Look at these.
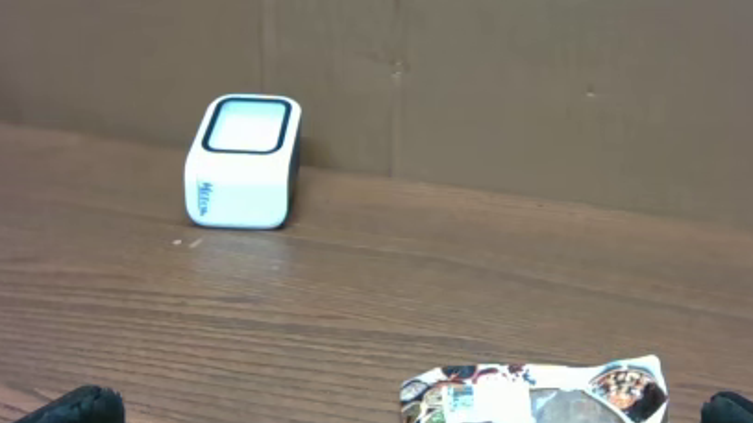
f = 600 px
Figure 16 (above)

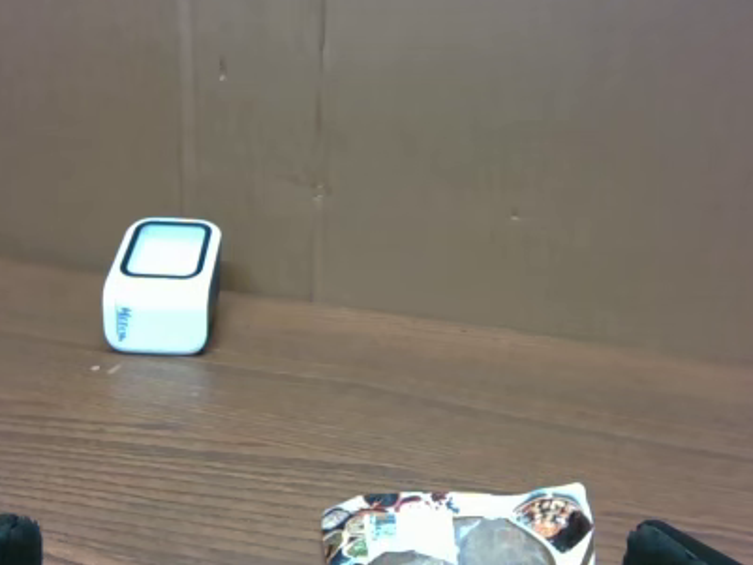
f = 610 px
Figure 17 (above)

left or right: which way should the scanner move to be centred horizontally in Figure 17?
right

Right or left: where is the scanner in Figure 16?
left

